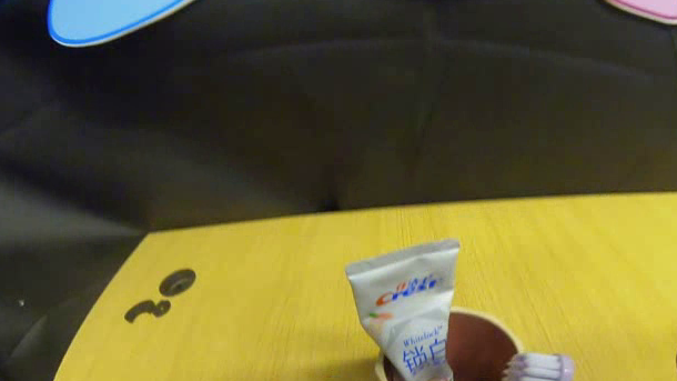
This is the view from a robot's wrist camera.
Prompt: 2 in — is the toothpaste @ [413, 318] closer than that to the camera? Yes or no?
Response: No

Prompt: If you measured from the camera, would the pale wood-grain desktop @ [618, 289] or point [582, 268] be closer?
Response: The pale wood-grain desktop @ [618, 289] is nearer.

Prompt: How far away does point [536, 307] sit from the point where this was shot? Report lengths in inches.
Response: It's about 10.6 in away.

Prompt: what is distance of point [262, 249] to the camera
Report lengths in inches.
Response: Depth: 18.0 in.

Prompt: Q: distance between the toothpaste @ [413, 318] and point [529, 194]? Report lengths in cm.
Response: Estimated: 38.1 cm.

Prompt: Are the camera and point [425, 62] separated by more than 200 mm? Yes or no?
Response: Yes

